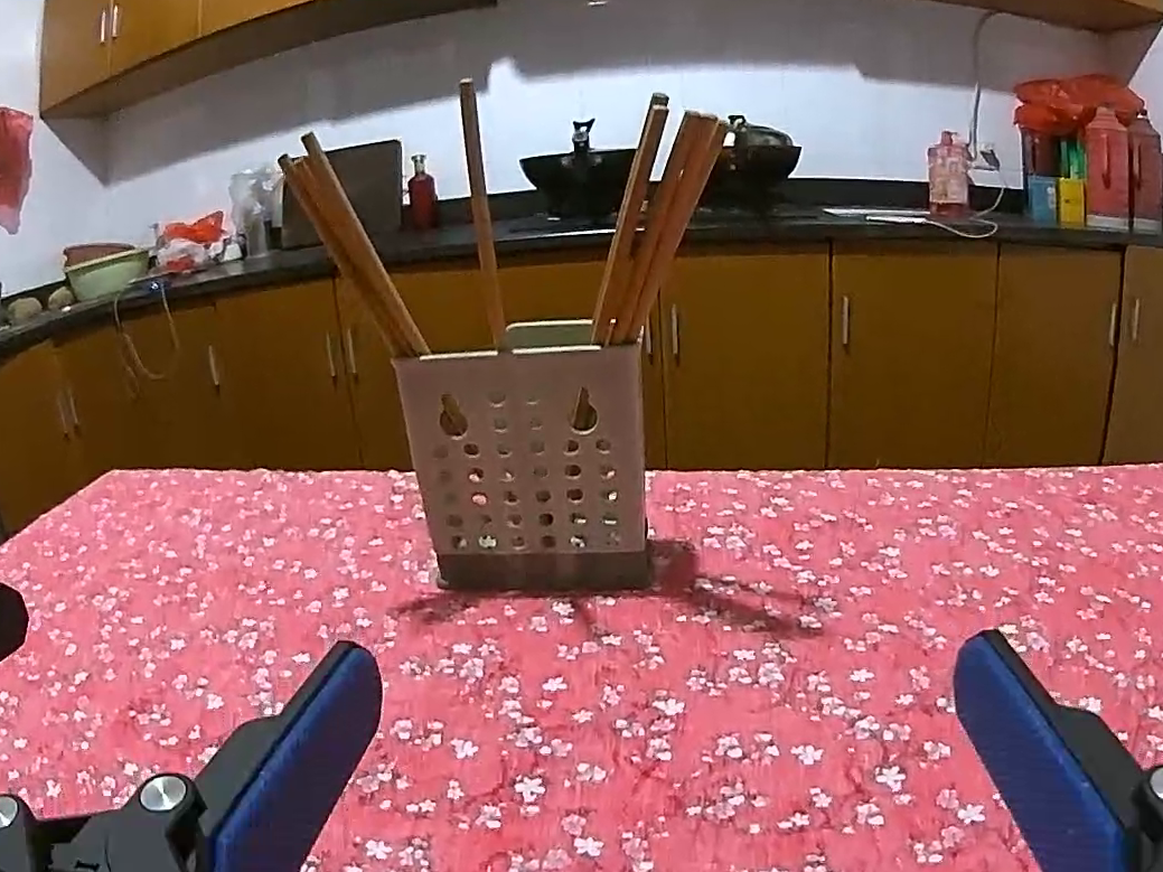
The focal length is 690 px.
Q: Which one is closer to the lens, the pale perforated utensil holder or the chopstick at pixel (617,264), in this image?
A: The chopstick is in front.
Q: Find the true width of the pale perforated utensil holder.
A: About 0.128 m across.
